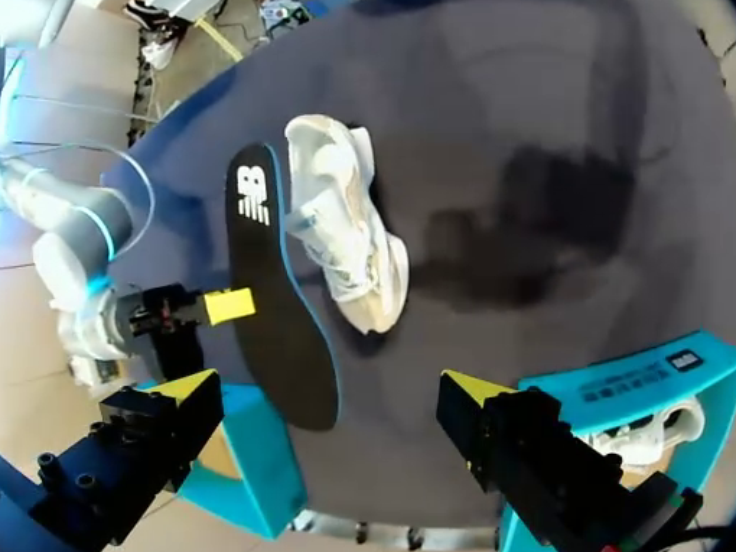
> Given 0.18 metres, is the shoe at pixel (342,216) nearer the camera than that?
No.
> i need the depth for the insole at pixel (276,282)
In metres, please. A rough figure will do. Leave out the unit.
0.23
